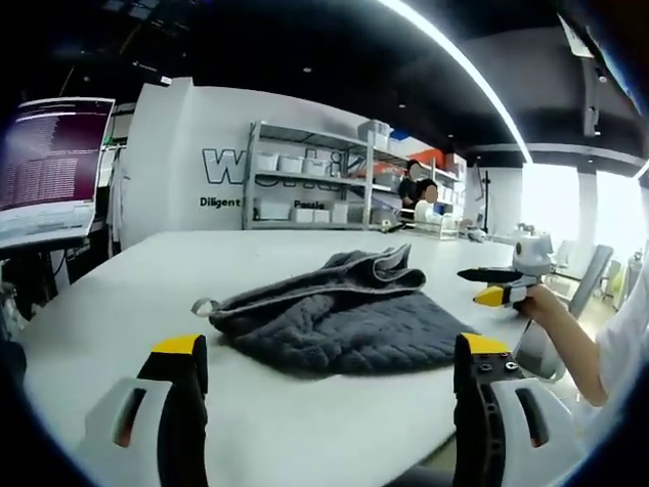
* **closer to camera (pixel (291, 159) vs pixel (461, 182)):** pixel (291, 159)
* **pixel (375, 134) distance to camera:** 2791 millimetres
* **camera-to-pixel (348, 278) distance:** 301 millimetres
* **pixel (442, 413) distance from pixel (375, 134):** 3240 millimetres
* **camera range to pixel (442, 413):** 109 millimetres
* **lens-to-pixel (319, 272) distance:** 283 millimetres
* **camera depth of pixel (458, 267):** 572 millimetres
